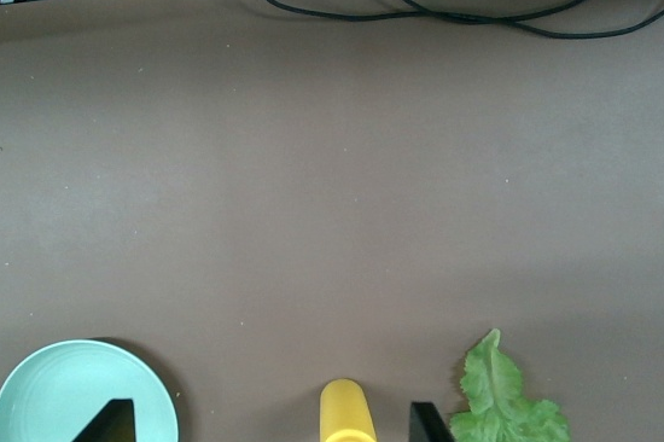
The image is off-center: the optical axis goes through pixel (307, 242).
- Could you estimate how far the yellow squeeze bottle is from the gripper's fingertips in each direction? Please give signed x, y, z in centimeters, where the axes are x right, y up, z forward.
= (4.4, -8.9, 20.5)
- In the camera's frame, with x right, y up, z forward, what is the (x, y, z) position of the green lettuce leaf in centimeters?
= (21.2, -18.1, 48.3)
